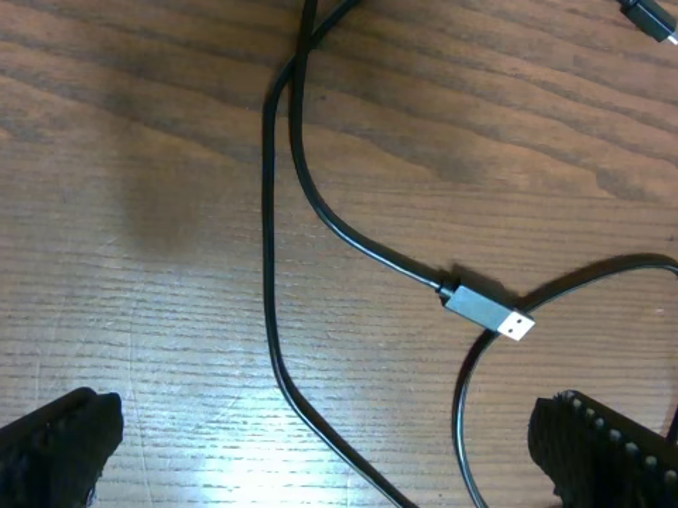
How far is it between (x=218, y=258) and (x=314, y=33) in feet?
0.31

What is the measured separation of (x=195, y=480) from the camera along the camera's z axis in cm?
19.0

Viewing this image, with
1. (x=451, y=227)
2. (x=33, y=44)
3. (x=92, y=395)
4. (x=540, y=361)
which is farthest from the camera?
(x=540, y=361)

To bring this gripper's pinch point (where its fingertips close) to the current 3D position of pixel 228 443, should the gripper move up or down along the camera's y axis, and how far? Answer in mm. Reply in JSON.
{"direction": "down", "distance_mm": 46}

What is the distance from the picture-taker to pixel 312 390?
196 mm

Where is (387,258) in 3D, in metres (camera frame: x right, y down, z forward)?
(0.020, 0.002, 0.193)

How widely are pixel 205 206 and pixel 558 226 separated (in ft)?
0.51

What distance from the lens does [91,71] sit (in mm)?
160

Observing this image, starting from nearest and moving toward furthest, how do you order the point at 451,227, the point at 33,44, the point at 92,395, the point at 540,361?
the point at 92,395 → the point at 33,44 → the point at 451,227 → the point at 540,361

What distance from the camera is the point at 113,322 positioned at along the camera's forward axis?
0.571ft

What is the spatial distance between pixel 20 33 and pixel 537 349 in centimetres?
24.5

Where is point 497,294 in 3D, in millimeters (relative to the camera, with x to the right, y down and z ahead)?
(71, 18, 208)

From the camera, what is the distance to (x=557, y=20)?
19.5 centimetres

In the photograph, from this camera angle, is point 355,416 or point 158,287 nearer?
point 158,287

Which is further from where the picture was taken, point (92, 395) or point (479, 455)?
point (479, 455)

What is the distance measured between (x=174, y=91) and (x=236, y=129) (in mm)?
26

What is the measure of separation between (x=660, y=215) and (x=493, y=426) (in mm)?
129

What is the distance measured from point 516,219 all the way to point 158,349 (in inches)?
6.33

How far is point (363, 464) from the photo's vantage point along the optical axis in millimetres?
205

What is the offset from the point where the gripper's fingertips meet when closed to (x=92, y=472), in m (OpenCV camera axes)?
(-0.046, 0.010, -0.005)

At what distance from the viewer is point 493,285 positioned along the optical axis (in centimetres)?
20.7

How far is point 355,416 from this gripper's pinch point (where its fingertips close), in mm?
114

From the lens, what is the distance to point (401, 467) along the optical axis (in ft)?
0.69

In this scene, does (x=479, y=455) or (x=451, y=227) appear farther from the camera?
(x=479, y=455)

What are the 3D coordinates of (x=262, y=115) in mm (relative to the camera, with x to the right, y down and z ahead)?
(-30, -53, 175)

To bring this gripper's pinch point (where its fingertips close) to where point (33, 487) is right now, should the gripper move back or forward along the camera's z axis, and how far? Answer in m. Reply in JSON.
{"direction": "back", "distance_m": 0.023}

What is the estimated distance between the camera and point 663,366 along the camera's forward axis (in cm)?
23.6
